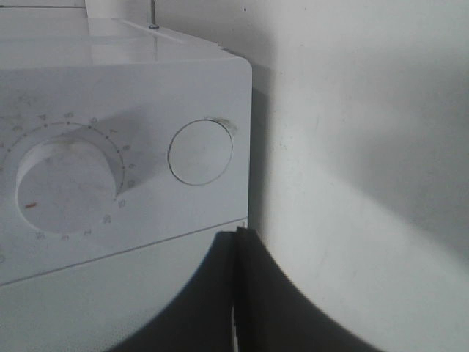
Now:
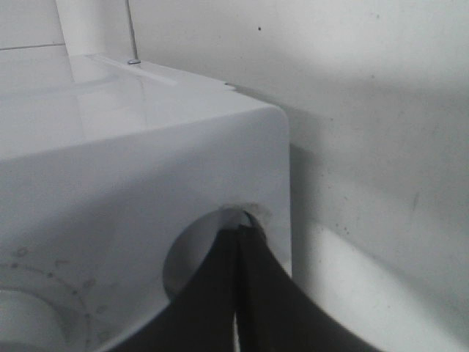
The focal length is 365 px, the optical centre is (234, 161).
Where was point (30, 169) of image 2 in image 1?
[102, 74]
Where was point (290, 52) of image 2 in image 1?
[262, 27]
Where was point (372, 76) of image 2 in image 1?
[302, 45]
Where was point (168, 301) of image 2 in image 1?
[169, 170]
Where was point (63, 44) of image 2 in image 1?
[83, 7]
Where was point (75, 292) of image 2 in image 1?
[118, 150]
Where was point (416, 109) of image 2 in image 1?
[320, 65]
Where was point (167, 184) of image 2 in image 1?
[175, 97]
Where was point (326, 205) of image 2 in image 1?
[275, 132]
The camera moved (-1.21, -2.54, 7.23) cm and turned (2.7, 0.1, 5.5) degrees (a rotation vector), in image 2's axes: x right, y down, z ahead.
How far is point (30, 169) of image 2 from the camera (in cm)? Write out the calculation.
Same point in image 1: (102, 74)
Lens distortion: small
With the camera's turn undone = (102, 74) rotated by (-2.7, -0.1, -5.5) degrees = (96, 105)
Parallax in x = 96 - 30 = 66 px
Pixels from centre = 96 - 234 = -138 px
Depth = (focal length * move right - pixels from centre * move ahead) / parallax = (365 * (-1.21) - (-138) * 7.23) / 66 = (-441.65 - (-997.74)) / 66 = 556.09 / 66 = 8.4 cm
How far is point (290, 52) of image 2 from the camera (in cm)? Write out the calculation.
Same point in image 1: (262, 27)
Lens distortion: small
With the camera's turn undone = (262, 27) rotated by (-2.7, -0.1, -5.5) degrees = (249, 44)
Parallax in x = 249 - 290 = -41 px
Pixels from centre = 249 - 234 = 15 px
Depth = (focal length * move right - pixels from centre * move ahead) / parallax = (365 * (-1.21) - 15 * 7.23) / (-41) = (-441.65 - 108.45) / (-41) = -550.1 / (-41) = 13.4 cm
